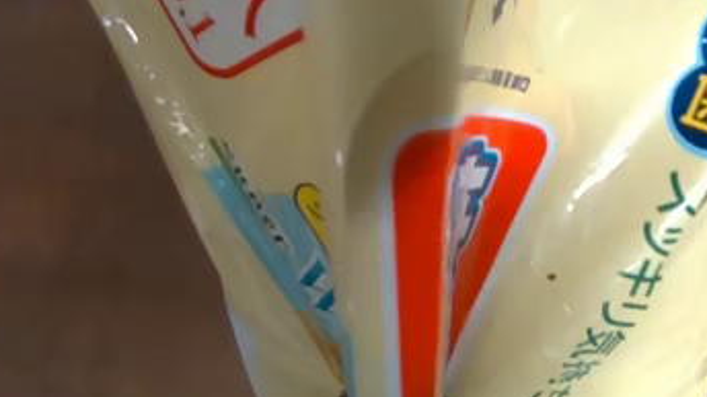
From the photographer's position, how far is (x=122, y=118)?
329mm

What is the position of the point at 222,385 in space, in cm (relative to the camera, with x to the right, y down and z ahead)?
(-5.5, 7.9, 28.7)

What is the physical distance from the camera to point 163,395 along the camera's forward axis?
0.953 feet

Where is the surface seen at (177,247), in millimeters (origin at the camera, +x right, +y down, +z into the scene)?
(-79, 22, 306)

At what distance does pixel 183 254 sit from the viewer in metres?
0.305

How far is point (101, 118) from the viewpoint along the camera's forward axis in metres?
0.331

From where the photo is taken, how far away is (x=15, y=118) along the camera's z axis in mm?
339

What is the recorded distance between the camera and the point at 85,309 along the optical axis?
1.006ft

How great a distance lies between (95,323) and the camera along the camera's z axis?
0.304 meters

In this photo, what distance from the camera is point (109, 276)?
30.9cm

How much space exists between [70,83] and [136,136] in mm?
48

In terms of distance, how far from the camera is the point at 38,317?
0.310 metres

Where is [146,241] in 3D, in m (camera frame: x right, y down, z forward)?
(-0.094, 0.019, 0.310)
